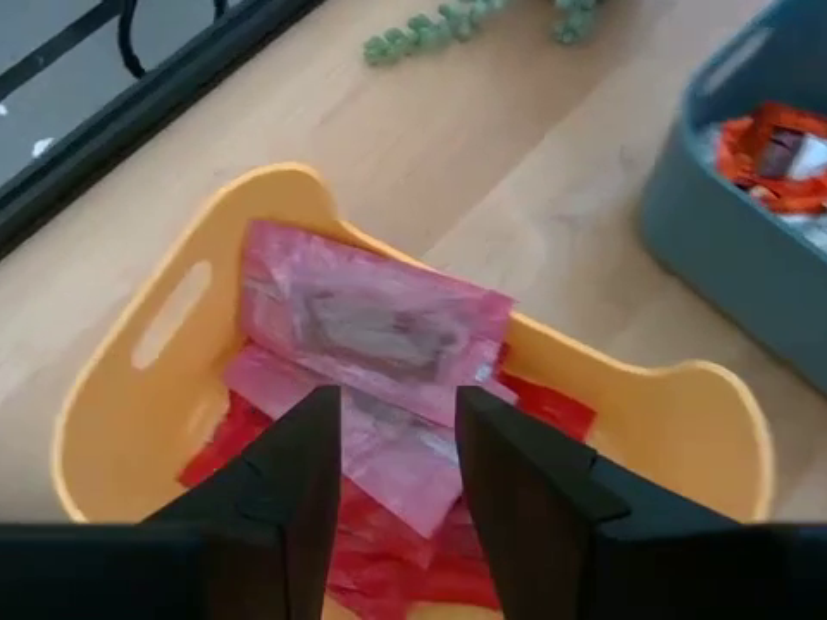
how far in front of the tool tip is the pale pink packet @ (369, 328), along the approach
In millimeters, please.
114 mm
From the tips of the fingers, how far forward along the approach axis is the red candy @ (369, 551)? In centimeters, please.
7.6 cm
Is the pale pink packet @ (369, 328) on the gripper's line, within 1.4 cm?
no
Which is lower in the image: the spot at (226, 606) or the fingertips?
the spot at (226, 606)
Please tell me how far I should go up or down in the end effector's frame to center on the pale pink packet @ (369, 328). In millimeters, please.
down: 26 mm
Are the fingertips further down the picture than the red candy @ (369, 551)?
no
